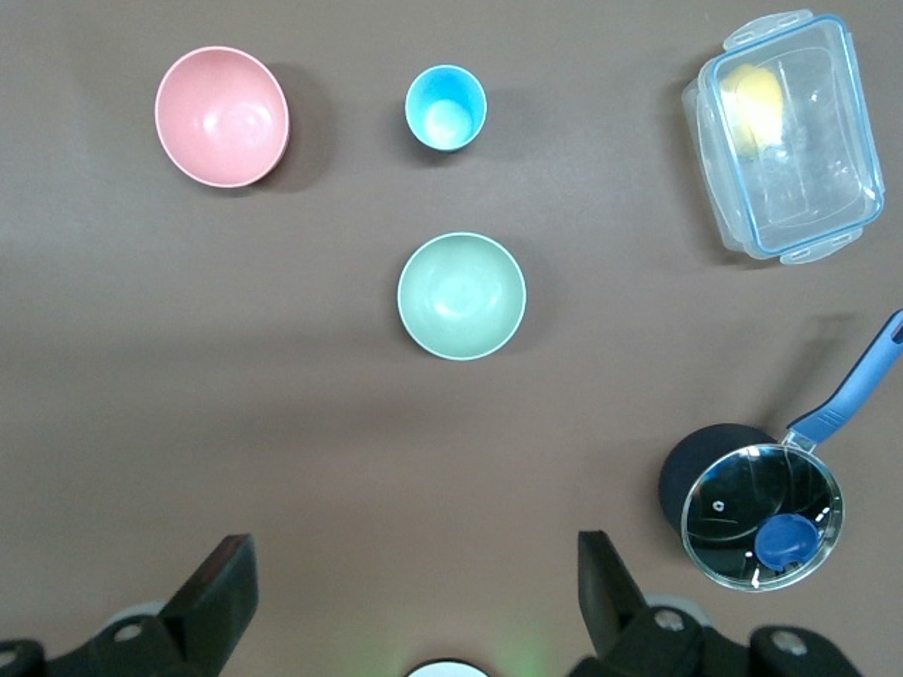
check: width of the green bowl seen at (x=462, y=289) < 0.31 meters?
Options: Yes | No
Yes

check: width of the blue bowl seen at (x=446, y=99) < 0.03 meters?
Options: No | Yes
No

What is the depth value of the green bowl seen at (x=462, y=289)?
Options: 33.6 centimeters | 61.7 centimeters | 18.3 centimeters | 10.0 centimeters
61.7 centimeters

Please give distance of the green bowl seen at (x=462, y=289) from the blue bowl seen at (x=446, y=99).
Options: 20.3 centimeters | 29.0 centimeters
20.3 centimeters

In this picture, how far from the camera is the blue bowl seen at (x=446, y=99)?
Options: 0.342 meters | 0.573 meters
0.573 meters

